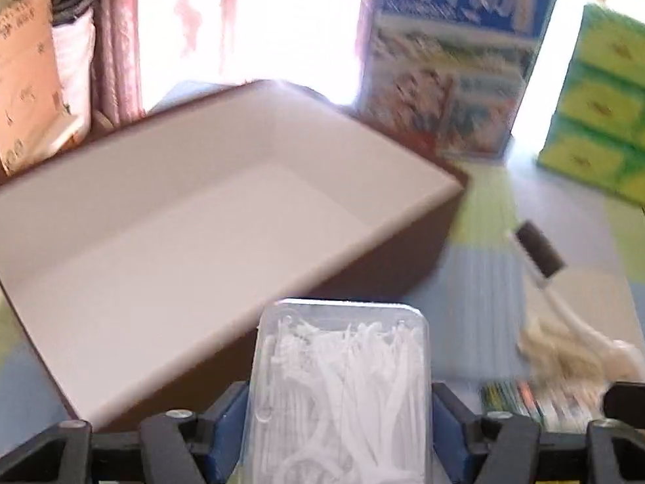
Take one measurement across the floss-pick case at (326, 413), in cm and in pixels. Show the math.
Actual size ~ 4.8 cm
Opposite edges: (247, 410), (429, 418)
Size in the image = sqrt((429 - 247)**2 + (418 - 410)**2) = 182 px
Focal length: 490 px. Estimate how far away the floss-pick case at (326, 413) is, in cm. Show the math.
Distance from the camera = focal length * actual size / size in the image = 490 * 4.8 / 182 = 12.9 cm
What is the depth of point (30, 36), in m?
0.944
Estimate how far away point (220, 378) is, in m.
0.259
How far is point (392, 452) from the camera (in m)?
0.116
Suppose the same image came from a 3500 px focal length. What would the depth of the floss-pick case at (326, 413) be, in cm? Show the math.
Distance from the camera = focal length * actual size / size in the image = 3500 * 4.8 / 182 = 92.3 cm
